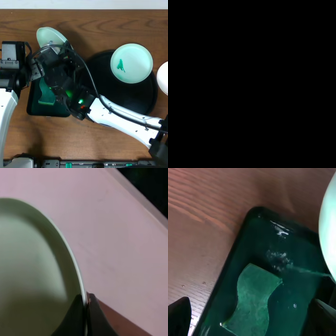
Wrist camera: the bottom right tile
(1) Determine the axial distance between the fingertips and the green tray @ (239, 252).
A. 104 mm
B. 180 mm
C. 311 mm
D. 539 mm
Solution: B. 180 mm
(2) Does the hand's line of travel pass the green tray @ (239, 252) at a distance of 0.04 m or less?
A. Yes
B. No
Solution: B. No
